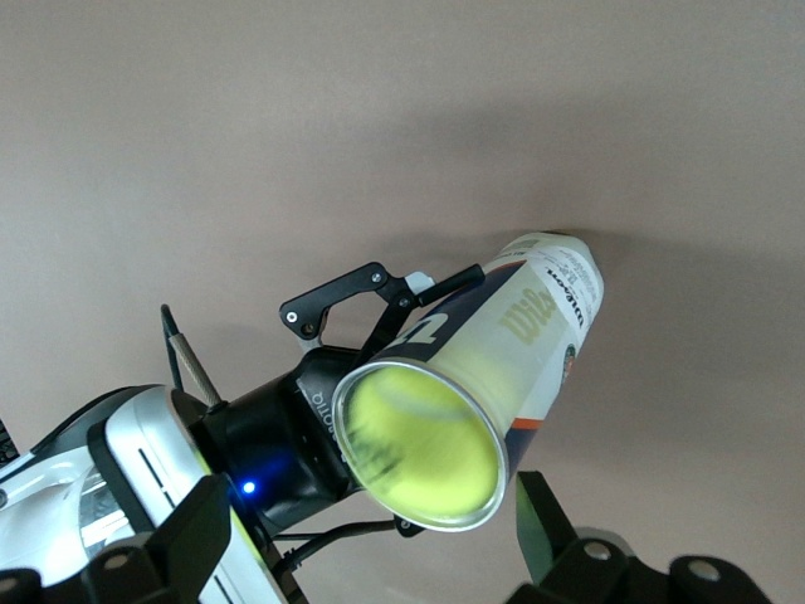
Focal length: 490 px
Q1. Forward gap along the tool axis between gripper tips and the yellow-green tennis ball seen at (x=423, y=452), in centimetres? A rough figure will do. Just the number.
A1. 3

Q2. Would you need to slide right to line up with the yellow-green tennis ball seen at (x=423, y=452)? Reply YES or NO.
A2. YES

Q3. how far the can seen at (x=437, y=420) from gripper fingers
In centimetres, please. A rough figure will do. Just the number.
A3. 4

